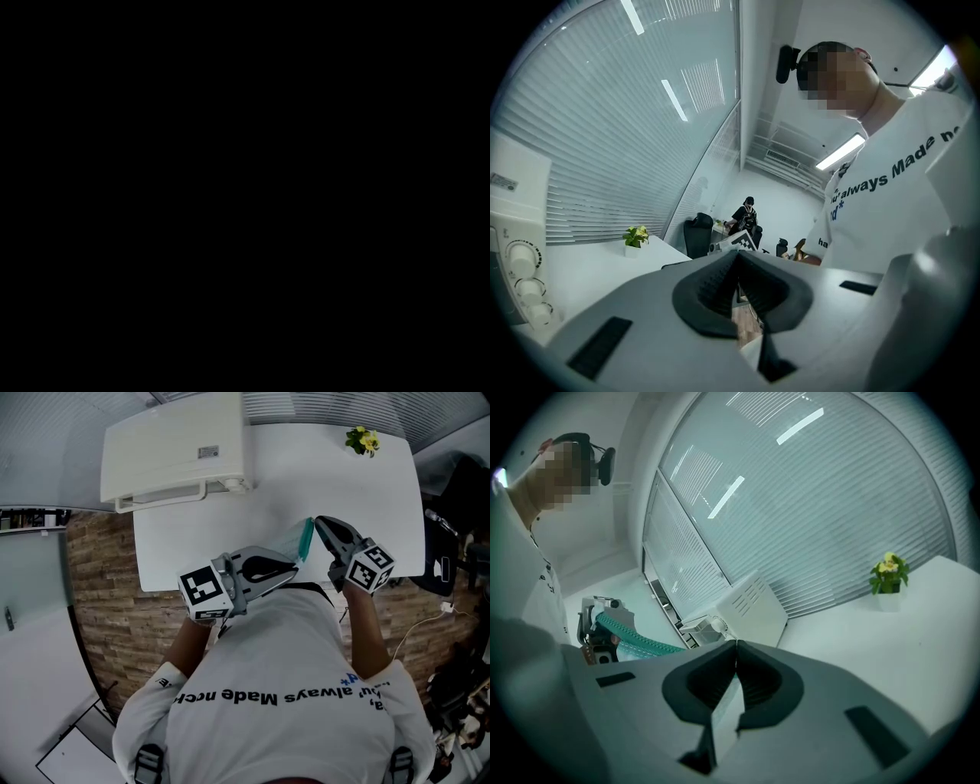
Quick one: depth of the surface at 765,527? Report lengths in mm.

445

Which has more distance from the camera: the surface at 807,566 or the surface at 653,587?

surface at 653,587

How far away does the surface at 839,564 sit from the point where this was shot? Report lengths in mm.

330

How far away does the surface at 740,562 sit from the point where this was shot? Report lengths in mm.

576

